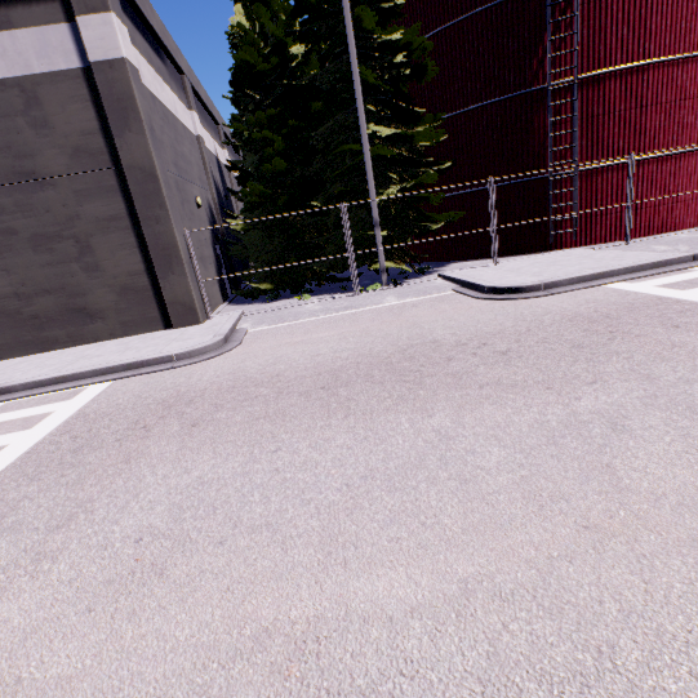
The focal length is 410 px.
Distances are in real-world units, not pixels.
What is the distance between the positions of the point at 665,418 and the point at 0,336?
1696 centimetres

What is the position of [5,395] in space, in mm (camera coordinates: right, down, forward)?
(-8077, 1129, 9781)

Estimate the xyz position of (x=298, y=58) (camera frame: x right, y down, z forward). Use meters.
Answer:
(-2.21, -12.78, 18.91)

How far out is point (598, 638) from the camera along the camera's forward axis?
229cm

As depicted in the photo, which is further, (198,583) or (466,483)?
(466,483)

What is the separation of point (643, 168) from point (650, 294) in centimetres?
1021

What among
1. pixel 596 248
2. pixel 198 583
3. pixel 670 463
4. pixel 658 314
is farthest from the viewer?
pixel 596 248

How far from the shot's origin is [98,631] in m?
2.93

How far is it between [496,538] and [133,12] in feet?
60.6

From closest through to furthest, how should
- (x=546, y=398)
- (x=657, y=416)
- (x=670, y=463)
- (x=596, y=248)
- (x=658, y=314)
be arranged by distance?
(x=670, y=463) < (x=657, y=416) < (x=546, y=398) < (x=658, y=314) < (x=596, y=248)

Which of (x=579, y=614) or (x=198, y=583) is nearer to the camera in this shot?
(x=579, y=614)

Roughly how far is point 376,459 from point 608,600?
2425mm

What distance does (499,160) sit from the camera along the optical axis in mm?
17265

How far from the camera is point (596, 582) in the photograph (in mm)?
2626

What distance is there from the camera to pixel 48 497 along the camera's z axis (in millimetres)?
4942

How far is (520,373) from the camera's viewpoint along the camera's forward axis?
20.0ft

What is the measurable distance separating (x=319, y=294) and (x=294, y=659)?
14.7 metres

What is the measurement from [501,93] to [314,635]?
19.3 m

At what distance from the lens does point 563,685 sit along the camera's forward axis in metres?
2.09

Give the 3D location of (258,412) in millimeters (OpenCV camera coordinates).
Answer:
(-1395, 1001, 6376)

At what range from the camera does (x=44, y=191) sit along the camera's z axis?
40.7ft

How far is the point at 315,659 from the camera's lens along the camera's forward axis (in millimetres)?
2453

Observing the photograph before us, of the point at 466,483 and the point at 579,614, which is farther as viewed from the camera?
the point at 466,483
